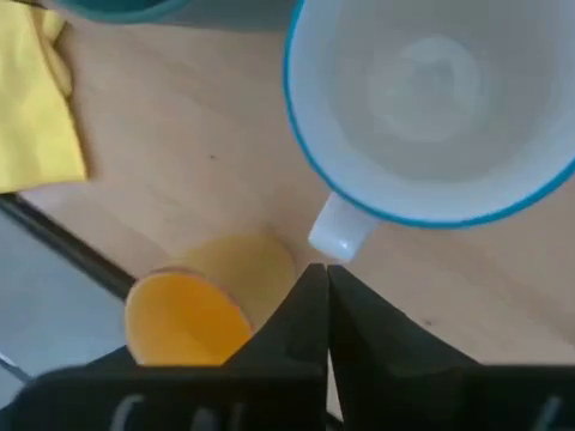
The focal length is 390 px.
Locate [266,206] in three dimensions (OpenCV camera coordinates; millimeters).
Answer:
(-15, -7, 292)

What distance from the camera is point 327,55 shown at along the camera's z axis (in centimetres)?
11.2

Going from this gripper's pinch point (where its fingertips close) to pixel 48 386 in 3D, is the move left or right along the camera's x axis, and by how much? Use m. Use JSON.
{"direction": "left", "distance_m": 0.035}

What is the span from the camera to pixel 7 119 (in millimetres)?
339

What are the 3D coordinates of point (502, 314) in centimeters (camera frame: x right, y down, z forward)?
(14.5, 6.7, 25.6)

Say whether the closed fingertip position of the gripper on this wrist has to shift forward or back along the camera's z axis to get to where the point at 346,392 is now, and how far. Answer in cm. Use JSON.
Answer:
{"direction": "back", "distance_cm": 2.7}

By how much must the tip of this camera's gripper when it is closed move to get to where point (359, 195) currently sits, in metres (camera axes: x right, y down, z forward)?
(0.009, -0.025, 0.009)

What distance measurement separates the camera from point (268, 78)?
262 millimetres

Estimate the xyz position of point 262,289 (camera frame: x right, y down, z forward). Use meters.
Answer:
(-0.014, 0.043, 0.227)

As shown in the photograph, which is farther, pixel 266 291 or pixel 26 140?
pixel 26 140

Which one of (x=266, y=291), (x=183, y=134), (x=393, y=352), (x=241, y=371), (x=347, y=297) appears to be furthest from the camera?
(x=183, y=134)

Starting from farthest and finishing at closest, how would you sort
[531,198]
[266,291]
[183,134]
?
[183,134]
[266,291]
[531,198]

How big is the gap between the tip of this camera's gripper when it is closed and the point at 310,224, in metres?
0.176

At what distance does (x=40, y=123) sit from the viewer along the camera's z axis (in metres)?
0.335

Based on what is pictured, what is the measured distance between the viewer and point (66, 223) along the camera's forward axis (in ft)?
1.213

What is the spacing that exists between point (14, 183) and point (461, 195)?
385mm

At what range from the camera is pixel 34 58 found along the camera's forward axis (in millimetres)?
315

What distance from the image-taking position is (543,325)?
24.9 centimetres

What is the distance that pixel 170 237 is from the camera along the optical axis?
1.090 feet

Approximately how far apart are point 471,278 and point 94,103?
0.316 meters

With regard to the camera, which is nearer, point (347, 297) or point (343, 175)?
point (347, 297)

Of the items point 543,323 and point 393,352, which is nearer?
point 393,352

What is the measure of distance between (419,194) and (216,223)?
0.716 feet

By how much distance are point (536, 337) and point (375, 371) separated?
252 millimetres

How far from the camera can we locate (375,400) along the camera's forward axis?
62 millimetres

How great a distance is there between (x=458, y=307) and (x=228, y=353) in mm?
158

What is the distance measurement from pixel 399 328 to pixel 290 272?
0.214 m
